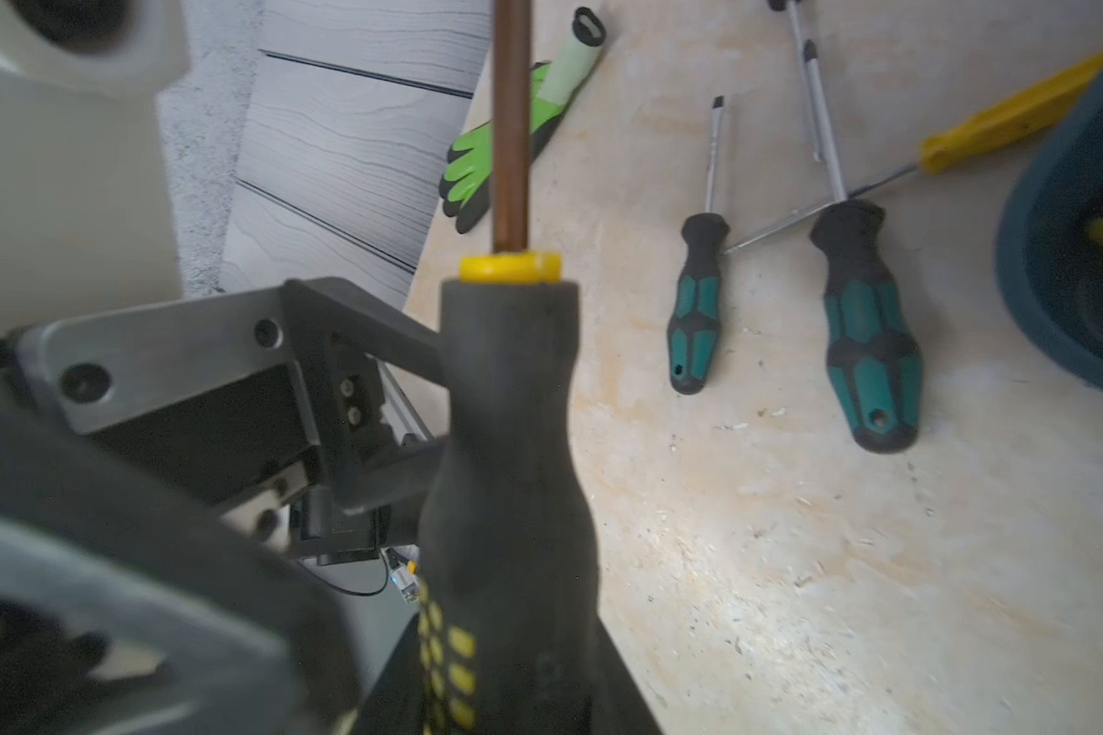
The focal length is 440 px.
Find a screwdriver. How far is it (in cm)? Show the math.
Pixel: (705, 228)
Edge pixels: (685, 393), (722, 96)
Size in pixels = sqrt((722 - 685)**2 + (393 - 96)**2) = 299 px
Real size ~ 18.1 cm
Depth = focal length * real size / size in pixels = 440 * 18.1 / 299 = 26.6 cm
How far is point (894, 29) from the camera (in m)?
0.217
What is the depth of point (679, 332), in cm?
25.2
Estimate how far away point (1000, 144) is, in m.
0.176
